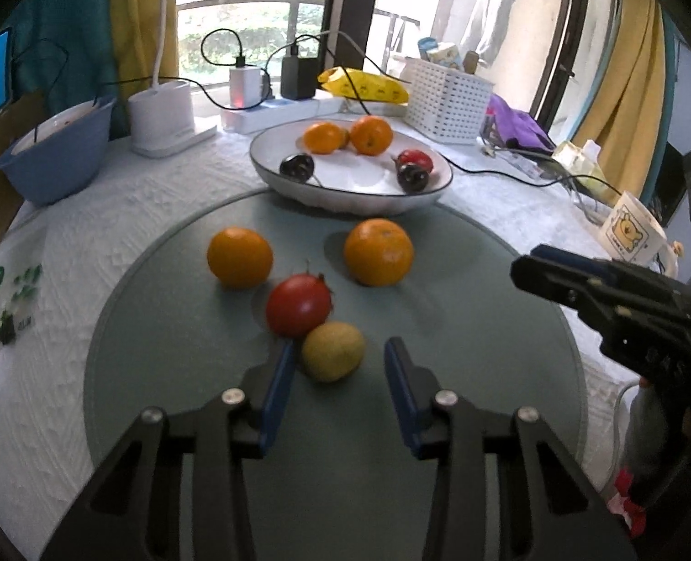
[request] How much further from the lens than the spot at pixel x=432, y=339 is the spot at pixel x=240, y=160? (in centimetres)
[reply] Roughly 10 centimetres.
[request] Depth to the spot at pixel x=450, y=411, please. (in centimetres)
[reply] Roughly 7 centimetres.
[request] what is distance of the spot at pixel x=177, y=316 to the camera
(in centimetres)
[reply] Roughly 13 centimetres.
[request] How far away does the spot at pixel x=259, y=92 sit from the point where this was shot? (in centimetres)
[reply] Roughly 29 centimetres.
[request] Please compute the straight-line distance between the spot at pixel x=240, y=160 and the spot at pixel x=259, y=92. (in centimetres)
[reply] Roughly 13 centimetres.
